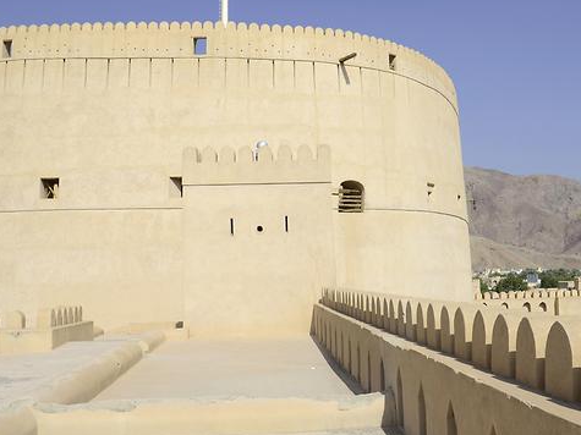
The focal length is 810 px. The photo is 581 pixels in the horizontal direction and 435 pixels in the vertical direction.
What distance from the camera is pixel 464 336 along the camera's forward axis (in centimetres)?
460

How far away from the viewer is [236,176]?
14.4 m

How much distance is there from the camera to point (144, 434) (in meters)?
5.97

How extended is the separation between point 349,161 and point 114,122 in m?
5.27

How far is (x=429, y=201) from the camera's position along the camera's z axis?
806 inches

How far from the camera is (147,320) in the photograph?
1775 cm

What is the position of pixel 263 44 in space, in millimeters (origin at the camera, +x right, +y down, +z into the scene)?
(-596, -3912, 18420)

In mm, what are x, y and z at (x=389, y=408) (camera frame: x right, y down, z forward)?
(733, 1411, 5986)

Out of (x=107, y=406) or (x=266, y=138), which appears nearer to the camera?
(x=107, y=406)

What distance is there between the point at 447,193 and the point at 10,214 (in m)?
10.7

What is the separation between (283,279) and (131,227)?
5111mm

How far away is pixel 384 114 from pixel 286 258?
21.1 feet

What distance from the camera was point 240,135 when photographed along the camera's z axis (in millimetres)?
18105

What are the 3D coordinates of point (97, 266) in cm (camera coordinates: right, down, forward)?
(-412, 106, 1799)

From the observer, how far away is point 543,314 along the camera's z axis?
12.4ft

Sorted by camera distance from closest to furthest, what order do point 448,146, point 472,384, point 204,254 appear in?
point 472,384 → point 204,254 → point 448,146

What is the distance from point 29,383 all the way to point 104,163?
35.3ft

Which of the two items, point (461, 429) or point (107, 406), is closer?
point (461, 429)

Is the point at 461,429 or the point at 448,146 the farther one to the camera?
the point at 448,146

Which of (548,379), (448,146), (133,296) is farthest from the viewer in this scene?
(448,146)

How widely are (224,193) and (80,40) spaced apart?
245 inches

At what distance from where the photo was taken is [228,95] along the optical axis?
59.5 ft

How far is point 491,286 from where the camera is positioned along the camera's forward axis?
43928 millimetres
